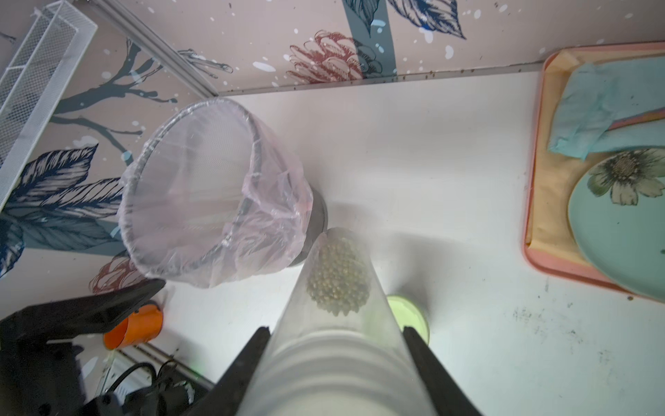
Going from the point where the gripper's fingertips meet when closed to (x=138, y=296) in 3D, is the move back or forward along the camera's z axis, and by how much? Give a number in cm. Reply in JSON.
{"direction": "forward", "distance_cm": 10.5}

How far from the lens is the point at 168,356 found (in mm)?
576

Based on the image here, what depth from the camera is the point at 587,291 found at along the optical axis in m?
0.34

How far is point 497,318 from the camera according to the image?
36.7cm

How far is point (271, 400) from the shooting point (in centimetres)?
6.3

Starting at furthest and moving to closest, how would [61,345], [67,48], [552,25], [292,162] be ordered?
[67,48], [552,25], [292,162], [61,345]

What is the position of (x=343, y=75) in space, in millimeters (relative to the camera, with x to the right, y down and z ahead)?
(27, -325, 624)

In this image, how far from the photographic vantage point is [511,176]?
0.41 meters

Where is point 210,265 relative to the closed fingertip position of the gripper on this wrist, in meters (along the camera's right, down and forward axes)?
(-0.139, 0.012, 0.167)

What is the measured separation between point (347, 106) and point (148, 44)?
57.8 centimetres

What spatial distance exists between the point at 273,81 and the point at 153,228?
540 millimetres

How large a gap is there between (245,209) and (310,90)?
48.7 cm

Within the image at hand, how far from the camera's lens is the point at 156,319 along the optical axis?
59.3 centimetres

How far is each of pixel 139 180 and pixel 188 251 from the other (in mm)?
170

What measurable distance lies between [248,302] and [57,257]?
45.5 centimetres

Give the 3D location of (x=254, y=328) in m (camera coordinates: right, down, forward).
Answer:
(-0.174, 0.253, 0.513)

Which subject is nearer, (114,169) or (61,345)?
(61,345)

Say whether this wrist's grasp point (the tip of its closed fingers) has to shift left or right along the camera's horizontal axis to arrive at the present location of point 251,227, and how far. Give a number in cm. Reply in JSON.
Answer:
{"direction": "left", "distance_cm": 9.6}

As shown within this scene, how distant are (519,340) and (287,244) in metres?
0.37

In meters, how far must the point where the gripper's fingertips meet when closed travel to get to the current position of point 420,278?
0.37

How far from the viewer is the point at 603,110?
37.2 cm

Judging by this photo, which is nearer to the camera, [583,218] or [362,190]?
[583,218]

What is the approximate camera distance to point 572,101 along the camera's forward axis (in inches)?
15.40

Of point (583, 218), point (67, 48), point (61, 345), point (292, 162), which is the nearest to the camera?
point (61, 345)

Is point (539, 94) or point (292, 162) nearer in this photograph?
point (292, 162)

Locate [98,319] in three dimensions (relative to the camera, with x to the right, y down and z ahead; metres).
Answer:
(-0.196, 0.088, 0.193)

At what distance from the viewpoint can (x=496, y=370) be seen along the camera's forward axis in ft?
1.16
